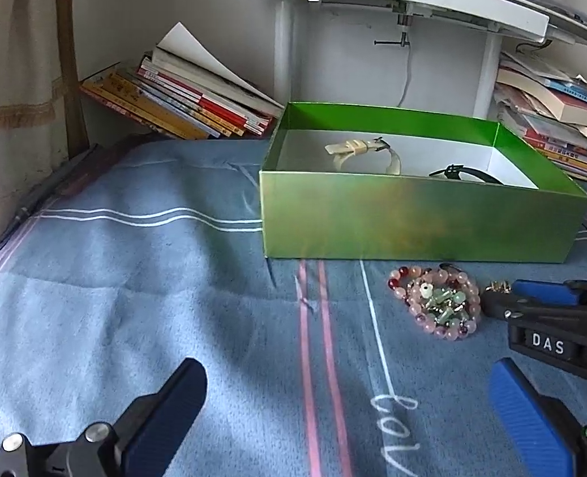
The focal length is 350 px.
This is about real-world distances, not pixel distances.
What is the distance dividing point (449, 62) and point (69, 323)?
66.6cm

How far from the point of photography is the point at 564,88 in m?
0.321

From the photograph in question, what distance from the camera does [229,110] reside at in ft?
1.524

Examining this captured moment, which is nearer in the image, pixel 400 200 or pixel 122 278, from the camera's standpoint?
pixel 400 200

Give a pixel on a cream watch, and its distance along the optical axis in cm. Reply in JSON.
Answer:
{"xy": [363, 150], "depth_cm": 30.8}

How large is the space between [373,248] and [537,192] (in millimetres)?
137

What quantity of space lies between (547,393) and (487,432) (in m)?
0.053

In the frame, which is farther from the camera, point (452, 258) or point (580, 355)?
point (452, 258)

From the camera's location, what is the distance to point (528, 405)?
0.069 metres

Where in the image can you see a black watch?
(466, 173)

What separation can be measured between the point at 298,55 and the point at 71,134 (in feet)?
1.284

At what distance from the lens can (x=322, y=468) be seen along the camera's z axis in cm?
13.6

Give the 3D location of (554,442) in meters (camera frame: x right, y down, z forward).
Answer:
(0.059, 0.047, 0.053)

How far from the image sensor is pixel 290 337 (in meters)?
0.205

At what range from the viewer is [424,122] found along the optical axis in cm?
38.9

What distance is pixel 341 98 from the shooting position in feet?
1.952

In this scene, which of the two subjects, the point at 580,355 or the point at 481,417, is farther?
the point at 481,417

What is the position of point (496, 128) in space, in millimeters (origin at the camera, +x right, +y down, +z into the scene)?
(257, -148, 379)

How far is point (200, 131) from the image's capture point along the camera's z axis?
0.486 m
